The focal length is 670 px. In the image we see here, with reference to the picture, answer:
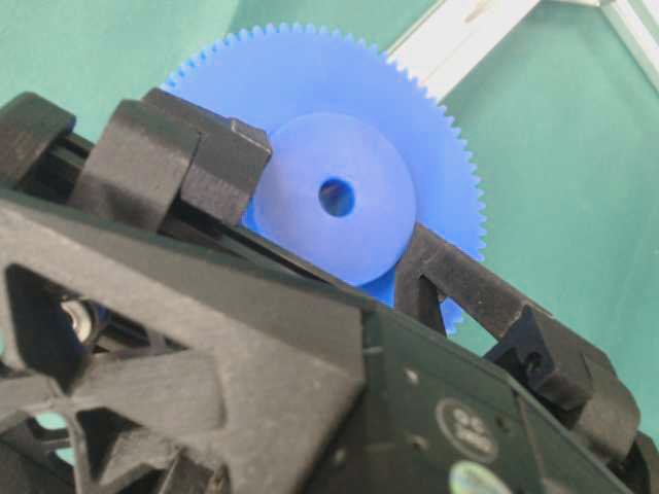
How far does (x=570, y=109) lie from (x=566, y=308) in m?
0.099

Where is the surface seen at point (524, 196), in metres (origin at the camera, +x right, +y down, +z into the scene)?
(0.096, -0.029, 0.324)

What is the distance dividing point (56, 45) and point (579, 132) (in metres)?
0.244

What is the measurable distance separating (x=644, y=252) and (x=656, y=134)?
61mm

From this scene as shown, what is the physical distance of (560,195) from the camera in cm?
32.8

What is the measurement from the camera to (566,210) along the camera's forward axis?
33.1 cm

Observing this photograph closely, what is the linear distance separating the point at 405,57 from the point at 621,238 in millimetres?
152

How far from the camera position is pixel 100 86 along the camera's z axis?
0.291 metres

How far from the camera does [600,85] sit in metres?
0.322

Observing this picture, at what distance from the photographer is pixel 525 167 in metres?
0.320

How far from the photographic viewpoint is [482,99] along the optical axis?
309mm

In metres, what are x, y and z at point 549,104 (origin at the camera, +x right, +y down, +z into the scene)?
(0.106, -0.072, 0.316)

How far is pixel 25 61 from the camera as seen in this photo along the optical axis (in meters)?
0.291

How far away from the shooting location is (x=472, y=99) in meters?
0.309

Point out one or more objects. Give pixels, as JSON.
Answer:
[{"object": "gear", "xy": [340, 133]}]
